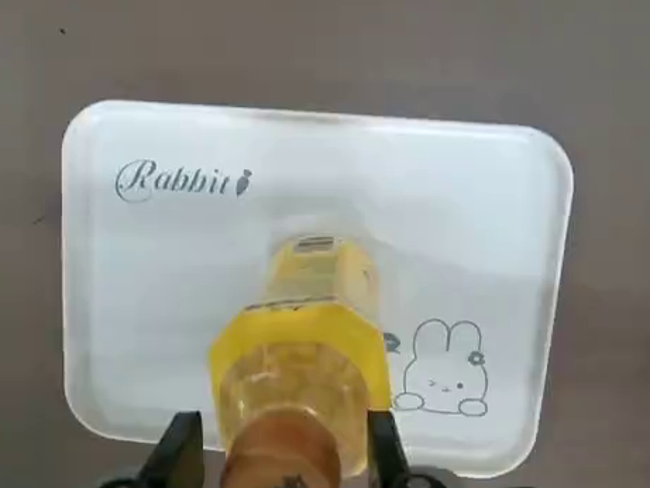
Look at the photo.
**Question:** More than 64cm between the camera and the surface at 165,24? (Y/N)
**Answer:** N

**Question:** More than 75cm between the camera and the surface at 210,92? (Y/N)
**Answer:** N

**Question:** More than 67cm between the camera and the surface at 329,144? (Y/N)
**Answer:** N

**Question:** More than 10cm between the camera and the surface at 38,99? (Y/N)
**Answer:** Y

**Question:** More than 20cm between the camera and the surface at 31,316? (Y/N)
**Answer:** Y

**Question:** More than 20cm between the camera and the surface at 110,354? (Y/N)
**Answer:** Y

